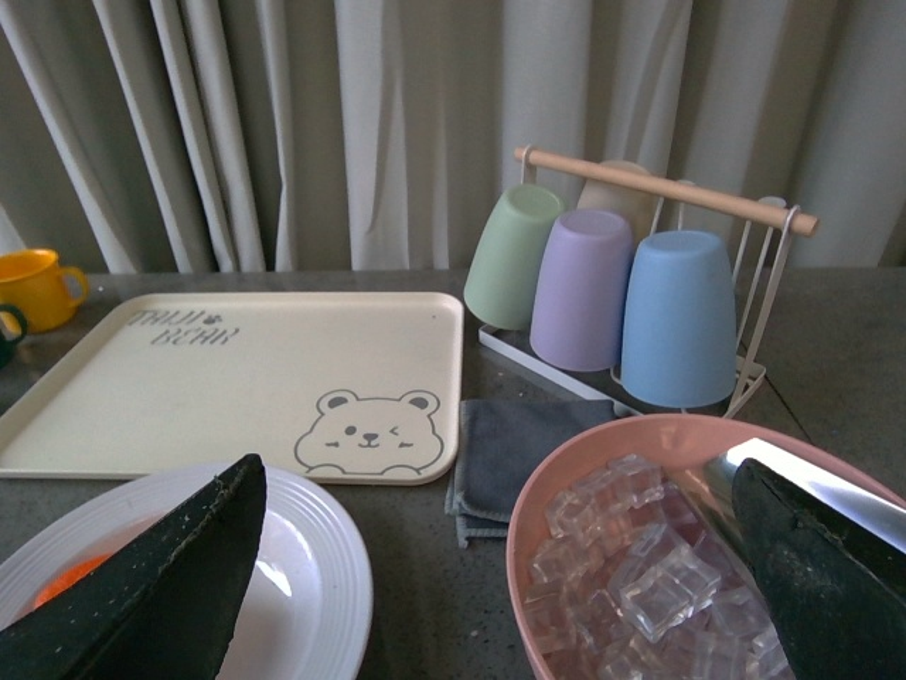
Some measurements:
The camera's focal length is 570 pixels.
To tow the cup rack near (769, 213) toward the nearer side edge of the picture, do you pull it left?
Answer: No.
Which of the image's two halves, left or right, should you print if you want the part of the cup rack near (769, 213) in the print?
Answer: Right.
